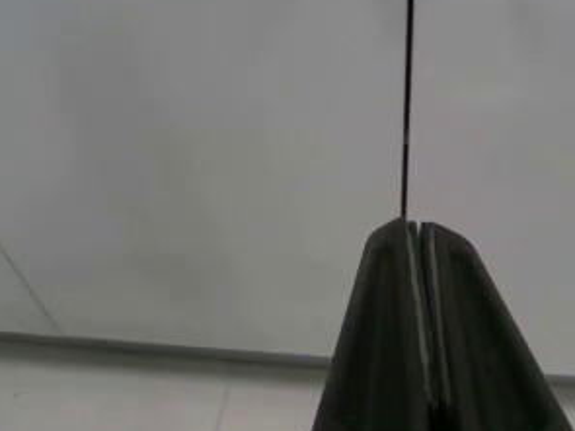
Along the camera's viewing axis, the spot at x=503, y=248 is 0.58 m out.
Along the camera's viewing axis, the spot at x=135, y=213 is 0.61 m out.
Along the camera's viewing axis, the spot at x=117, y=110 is 0.52 m out.
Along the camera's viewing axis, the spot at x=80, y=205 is 0.61 m out.
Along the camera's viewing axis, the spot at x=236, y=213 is 0.60 m out.
